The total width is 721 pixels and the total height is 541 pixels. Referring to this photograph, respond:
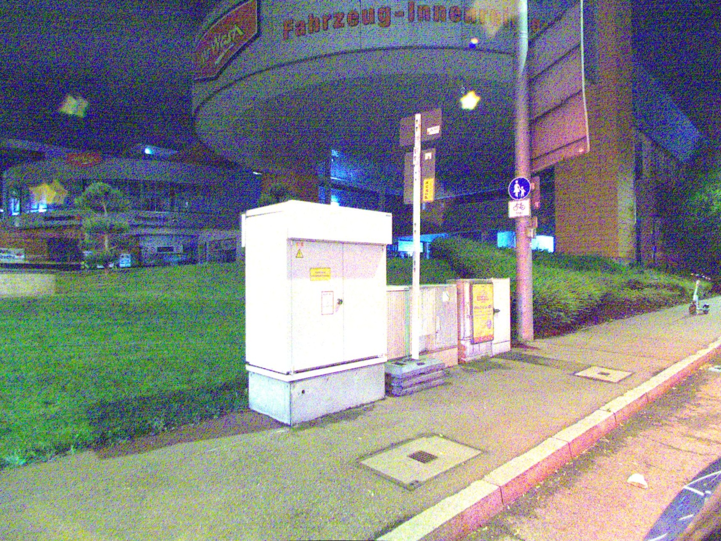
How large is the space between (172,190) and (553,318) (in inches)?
1847

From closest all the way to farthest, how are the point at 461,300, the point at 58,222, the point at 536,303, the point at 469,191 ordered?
the point at 461,300 < the point at 536,303 < the point at 58,222 < the point at 469,191

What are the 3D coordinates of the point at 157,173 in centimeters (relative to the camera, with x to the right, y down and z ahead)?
(-2207, -1019, 4754)

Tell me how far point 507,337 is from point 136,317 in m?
5.79

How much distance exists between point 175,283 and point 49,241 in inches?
2240

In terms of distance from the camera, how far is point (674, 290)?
19.3m

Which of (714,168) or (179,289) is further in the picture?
(714,168)

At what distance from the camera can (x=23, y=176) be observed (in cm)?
4763

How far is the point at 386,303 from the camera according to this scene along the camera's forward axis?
4889 millimetres

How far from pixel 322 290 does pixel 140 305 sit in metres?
4.37

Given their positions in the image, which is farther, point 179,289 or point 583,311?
point 583,311

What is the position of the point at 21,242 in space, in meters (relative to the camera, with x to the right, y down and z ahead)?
(-41.43, -3.25, 52.67)

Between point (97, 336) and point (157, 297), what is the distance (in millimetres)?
2614

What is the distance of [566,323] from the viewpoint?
33.9 feet

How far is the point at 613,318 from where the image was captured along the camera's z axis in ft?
39.8

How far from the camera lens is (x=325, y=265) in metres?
4.13

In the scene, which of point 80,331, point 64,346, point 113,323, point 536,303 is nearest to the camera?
point 64,346

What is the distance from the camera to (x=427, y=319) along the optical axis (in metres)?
5.92

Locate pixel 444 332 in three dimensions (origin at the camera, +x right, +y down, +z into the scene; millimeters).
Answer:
(1130, 806, 6162)

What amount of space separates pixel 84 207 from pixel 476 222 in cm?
3984

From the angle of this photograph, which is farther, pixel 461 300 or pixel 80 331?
pixel 461 300

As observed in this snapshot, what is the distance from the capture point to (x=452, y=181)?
52.1 metres

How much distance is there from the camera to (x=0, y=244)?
5121cm
